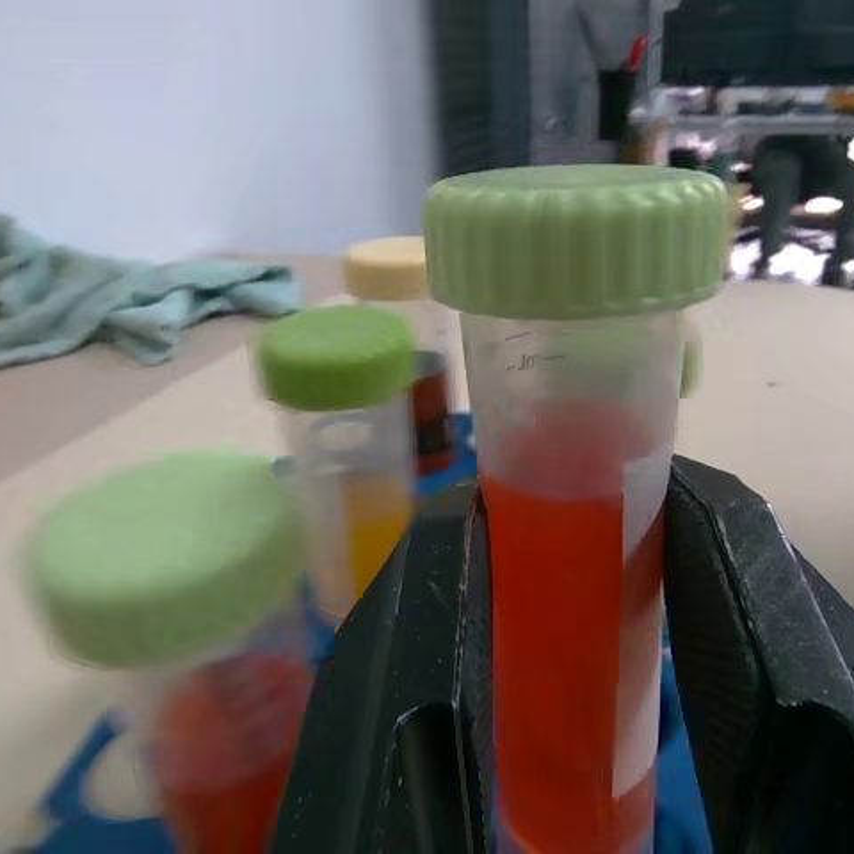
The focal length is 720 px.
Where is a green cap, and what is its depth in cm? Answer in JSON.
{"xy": [534, 241], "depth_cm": 6.7}
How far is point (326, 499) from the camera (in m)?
0.161
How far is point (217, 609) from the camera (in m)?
0.091
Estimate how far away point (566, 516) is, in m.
0.081
